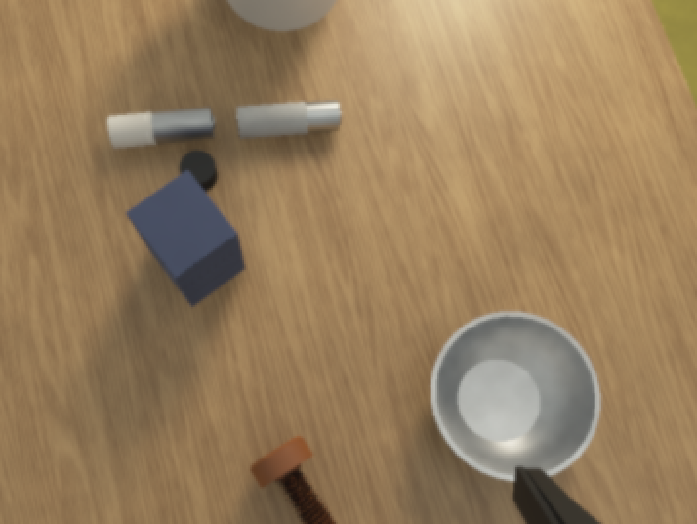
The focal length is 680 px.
up or down, tool frame, gripper line to the battery at pixel (x=161, y=128), how far
In centimeters, please. Count up as positive.

6.2

How much more must the gripper move forward for its fingers to be level with the cap at pixel (x=200, y=169) in centimeters?

35.3

how much do we shift the wrist sideways to center the fingers on the cap at pixel (x=200, y=169)
In centimeters, please. Positive means right.

-5.9

Please state the horizontal and vertical adjustment that aligns the gripper's axis with the bolt at pixel (x=297, y=487). In centimeters, please. Count right and up as positive.

0.8, -14.3

Is the fingertip distance to the bowl at pixel (x=514, y=395) shorter than 22 cm?

No.

